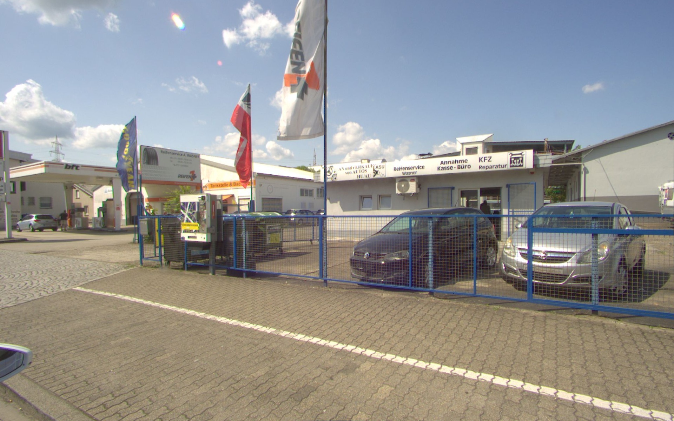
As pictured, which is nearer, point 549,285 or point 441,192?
point 549,285

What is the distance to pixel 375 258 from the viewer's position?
579 centimetres

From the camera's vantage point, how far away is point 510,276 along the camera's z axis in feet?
18.9

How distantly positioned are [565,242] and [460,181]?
9069 millimetres

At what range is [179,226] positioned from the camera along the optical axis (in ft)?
28.4

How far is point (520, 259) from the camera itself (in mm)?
5436

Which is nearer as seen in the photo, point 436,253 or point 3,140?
point 436,253

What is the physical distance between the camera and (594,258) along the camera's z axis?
4966mm

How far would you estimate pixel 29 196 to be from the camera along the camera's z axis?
4733cm

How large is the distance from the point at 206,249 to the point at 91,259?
18.9ft

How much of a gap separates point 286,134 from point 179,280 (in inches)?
144

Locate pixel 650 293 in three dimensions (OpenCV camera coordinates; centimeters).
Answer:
(516, 121, 567)

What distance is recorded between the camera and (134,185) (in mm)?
17603

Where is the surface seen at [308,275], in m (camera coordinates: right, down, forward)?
(-0.66, 1.30, 7.94)

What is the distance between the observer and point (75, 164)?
25319 millimetres

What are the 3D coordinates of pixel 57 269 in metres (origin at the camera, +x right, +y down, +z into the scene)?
(-7.26, 1.31, 8.93)

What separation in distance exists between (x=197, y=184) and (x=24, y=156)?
173 ft

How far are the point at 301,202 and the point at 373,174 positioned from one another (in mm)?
20909

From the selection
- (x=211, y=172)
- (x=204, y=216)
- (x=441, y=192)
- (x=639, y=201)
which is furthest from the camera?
(x=211, y=172)

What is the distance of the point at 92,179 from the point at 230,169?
1184cm

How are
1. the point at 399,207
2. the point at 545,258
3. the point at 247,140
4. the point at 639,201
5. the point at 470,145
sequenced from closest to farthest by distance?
the point at 545,258 → the point at 247,140 → the point at 399,207 → the point at 639,201 → the point at 470,145

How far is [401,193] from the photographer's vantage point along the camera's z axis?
14.8 meters

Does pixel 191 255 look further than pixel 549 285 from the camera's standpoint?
Yes
